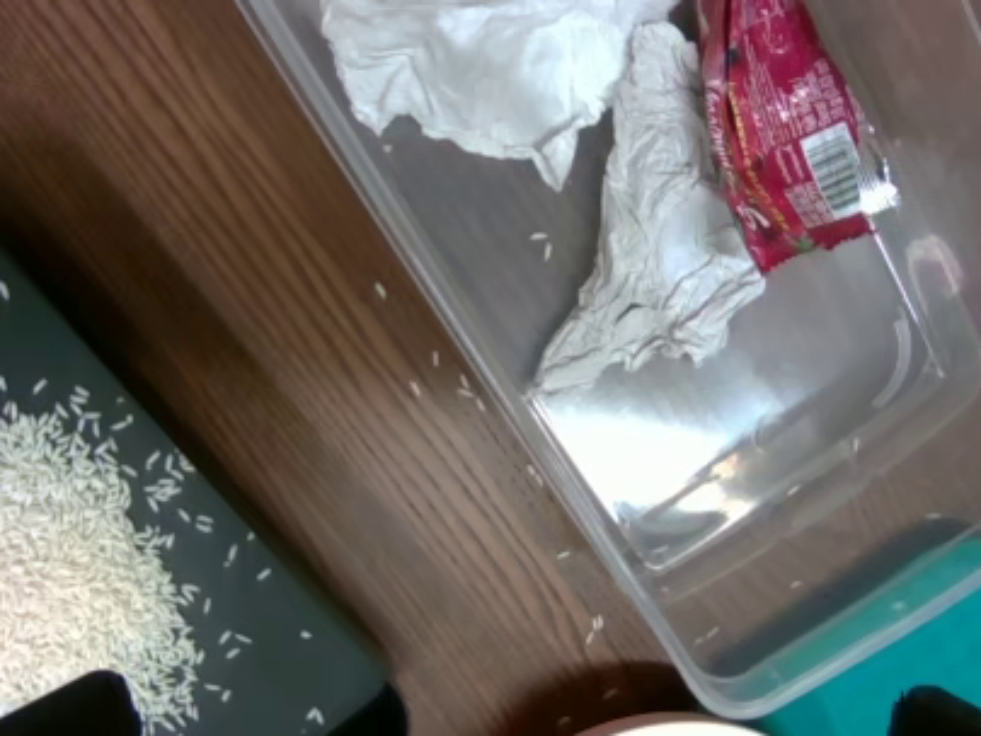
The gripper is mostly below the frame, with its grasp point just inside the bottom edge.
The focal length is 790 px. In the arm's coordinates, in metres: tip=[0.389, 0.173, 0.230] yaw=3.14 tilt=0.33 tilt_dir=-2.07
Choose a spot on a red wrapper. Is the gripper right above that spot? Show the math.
Red wrapper: pixel (786, 119)
Where the gripper would land: (423, 422)
Error right in the picture ≈ 0.128 m
Error up in the picture ≈ 0.114 m
Picture right, in the arm's axes = (cos(yaw), sin(yaw)) = (cos(3.14), sin(3.14)) = (-1.000, 0.002)
Picture up, in the arm's axes = (-sin(yaw), cos(yaw)) = (-0.002, -1.000)
Move = error right × picture right + error up × picture up = 0.128 × (-1.000, 0.002) + 0.114 × (-0.002, -1.000) = (-0.128, -0.114) m
Goal = tip + move = (0.389, 0.173) + (-0.128, -0.114) = (0.261, 0.059) m
Distance to move = √((-0.128)² + (-0.114)²) = 0.171 m
Lined up (within 0.02 m)? 0.171 ≥ 0.02, so no
